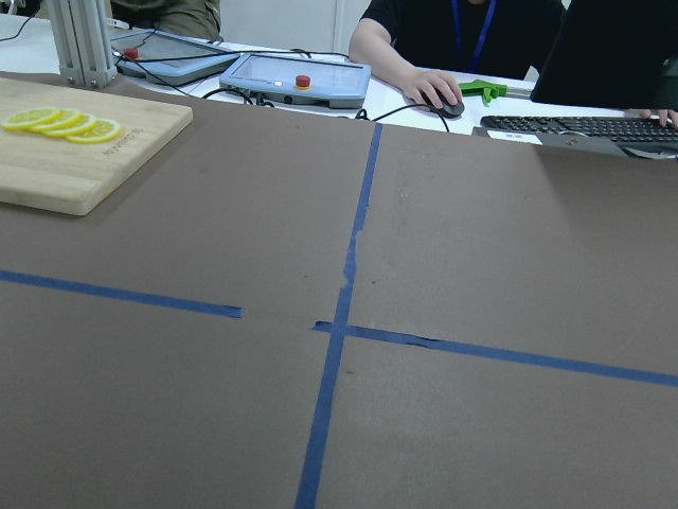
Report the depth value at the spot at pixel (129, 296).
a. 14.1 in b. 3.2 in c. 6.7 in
a
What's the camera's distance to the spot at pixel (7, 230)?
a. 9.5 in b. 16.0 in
b
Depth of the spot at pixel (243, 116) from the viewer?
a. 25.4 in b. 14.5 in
a
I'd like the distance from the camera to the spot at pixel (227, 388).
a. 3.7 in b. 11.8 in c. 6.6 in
b
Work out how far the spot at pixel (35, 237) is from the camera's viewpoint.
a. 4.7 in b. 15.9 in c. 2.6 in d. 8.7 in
b
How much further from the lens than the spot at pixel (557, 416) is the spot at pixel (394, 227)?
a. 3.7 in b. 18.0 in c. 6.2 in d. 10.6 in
c
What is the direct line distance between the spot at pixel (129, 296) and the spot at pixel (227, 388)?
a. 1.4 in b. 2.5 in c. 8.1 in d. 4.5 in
d
